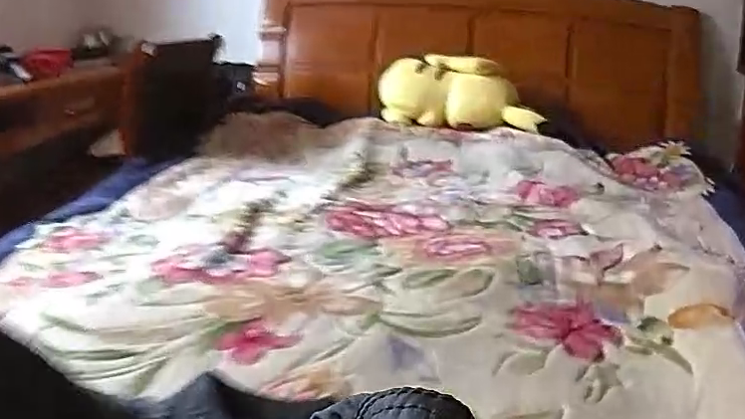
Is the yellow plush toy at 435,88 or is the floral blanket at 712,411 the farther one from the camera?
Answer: the yellow plush toy
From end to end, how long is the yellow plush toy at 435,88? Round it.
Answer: 15in
